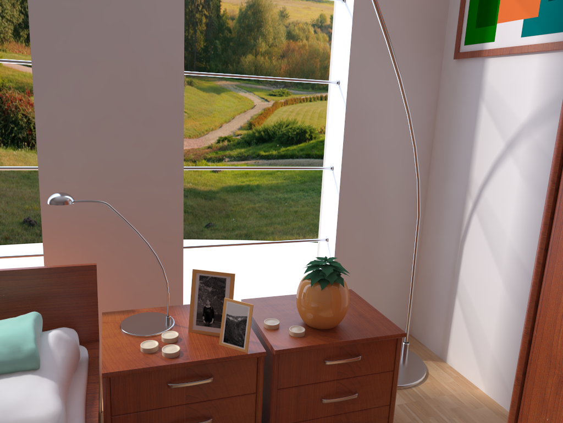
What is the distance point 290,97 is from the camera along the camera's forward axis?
3.86 metres

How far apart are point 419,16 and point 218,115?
206 centimetres

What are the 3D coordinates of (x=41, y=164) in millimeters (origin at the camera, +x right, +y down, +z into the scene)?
(-851, -167, 1730)

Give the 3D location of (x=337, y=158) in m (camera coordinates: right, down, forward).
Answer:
(0.25, -0.24, 2.16)

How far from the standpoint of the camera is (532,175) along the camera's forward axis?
1.74 m

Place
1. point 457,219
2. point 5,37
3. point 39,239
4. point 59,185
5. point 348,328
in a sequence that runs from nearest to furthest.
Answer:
point 348,328 < point 59,185 < point 457,219 < point 5,37 < point 39,239

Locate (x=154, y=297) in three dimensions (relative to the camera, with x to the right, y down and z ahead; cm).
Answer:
(-51, 35, 198)

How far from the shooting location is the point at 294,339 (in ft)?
4.80

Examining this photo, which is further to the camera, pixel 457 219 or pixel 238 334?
pixel 457 219

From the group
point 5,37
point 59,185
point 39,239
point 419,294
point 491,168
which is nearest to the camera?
point 59,185

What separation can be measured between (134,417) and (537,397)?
103cm

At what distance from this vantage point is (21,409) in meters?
1.14

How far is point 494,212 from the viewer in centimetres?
192

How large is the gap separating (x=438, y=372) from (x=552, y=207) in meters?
1.23

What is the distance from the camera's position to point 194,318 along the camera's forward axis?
1472mm

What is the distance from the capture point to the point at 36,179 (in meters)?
3.64

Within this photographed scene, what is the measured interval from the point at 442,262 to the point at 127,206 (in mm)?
1392

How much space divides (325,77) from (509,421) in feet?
9.94

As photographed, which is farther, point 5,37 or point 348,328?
point 5,37

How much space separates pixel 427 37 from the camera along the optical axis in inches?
83.8

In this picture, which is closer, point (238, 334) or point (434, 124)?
point (238, 334)

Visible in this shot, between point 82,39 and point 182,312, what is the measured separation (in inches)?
39.1

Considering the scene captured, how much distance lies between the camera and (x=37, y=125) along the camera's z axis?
1.70 meters
